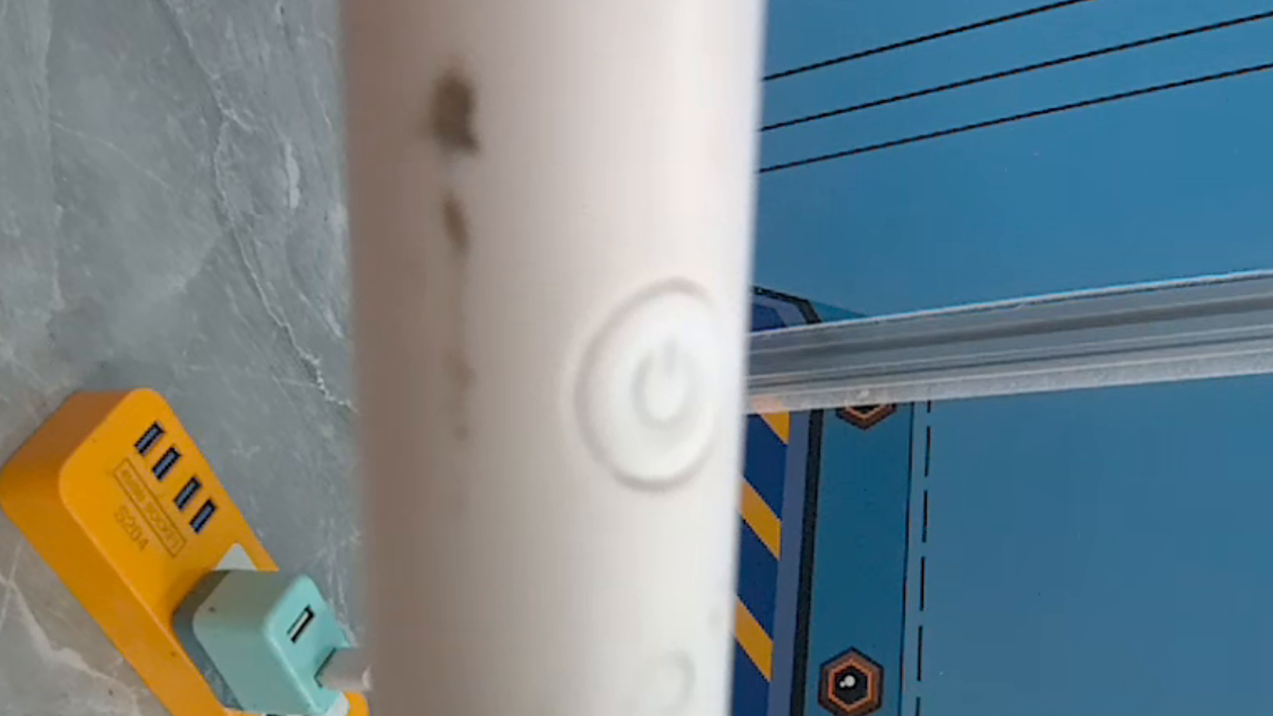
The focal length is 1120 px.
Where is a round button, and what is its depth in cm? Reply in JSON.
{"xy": [649, 385], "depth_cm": 6.0}
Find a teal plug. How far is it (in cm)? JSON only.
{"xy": [262, 628], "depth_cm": 33.7}
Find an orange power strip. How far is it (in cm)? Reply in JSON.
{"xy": [117, 503], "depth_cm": 34.5}
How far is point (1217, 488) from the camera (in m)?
0.68
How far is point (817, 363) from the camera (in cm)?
81.2
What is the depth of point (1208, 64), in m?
0.53
